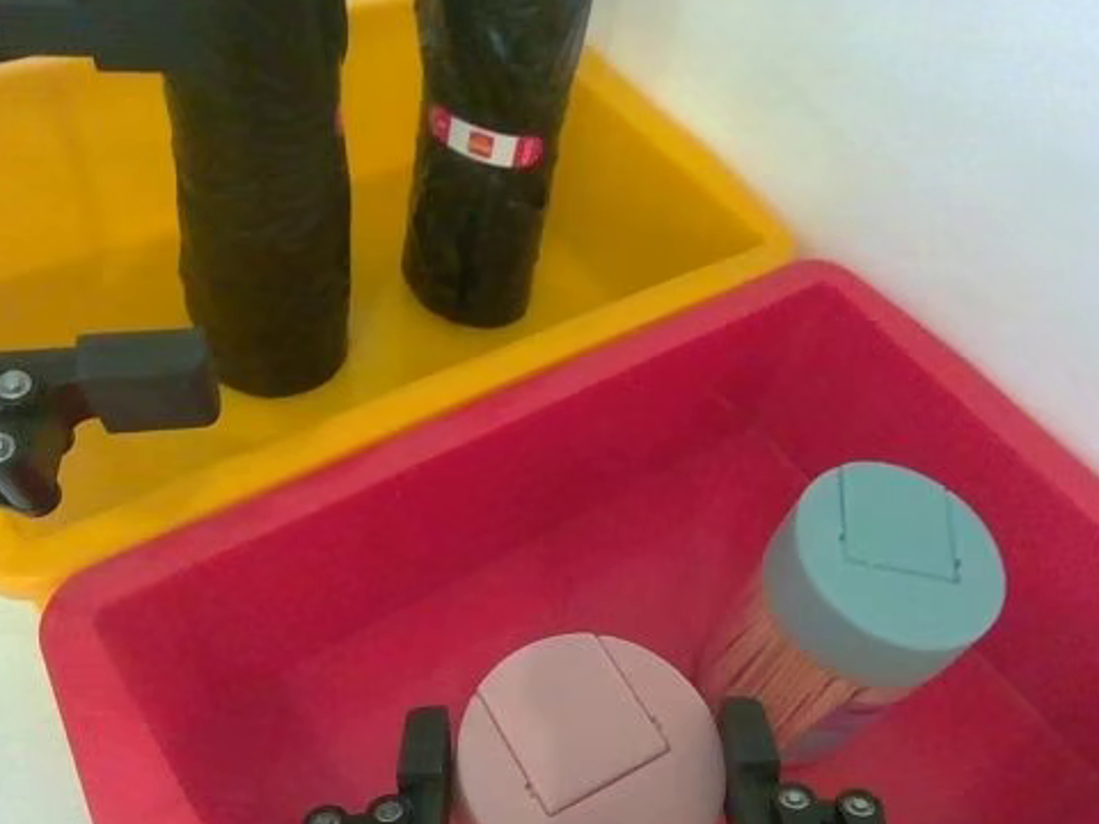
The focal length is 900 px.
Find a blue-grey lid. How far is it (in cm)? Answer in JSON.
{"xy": [887, 573], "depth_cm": 19.1}
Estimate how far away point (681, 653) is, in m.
0.261
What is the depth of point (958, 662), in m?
0.271
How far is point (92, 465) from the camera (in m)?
0.271
